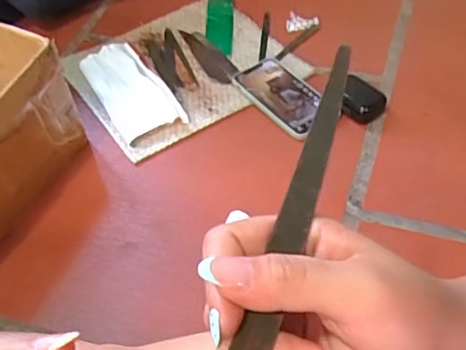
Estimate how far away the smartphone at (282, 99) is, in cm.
71.8
